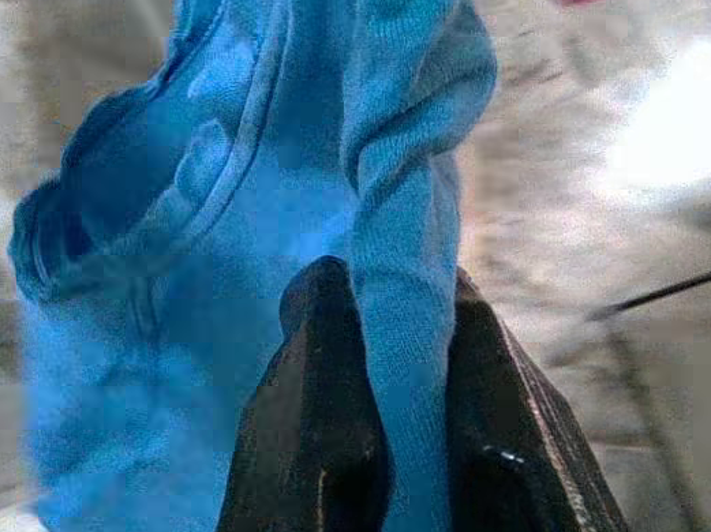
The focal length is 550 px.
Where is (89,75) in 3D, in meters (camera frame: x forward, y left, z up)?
(0.877, 0.427, 0.306)

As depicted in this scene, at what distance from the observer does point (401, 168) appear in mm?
71

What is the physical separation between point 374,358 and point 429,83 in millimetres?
36

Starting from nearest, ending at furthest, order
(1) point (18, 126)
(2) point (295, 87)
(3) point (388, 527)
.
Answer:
(3) point (388, 527) → (2) point (295, 87) → (1) point (18, 126)

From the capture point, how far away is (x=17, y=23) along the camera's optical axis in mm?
863

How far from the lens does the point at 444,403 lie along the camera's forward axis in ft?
0.20

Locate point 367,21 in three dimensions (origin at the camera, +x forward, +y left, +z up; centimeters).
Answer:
(6.8, -0.1, 3.0)

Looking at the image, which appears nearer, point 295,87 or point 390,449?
point 390,449

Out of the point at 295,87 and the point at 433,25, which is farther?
the point at 295,87

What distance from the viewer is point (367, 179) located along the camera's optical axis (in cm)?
7.2

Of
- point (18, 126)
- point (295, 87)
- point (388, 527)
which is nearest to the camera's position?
point (388, 527)

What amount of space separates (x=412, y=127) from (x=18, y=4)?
1048 mm

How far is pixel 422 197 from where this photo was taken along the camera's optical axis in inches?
2.77

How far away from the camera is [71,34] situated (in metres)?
0.89

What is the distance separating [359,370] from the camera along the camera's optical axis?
0.207ft

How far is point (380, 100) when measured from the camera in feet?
0.24

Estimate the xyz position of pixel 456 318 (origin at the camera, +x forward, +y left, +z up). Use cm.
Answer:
(6.9, -1.3, -0.7)

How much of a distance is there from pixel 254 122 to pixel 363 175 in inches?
2.05

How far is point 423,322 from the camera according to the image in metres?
0.07

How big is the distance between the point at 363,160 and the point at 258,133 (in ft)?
0.16

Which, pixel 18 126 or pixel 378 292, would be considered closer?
pixel 378 292
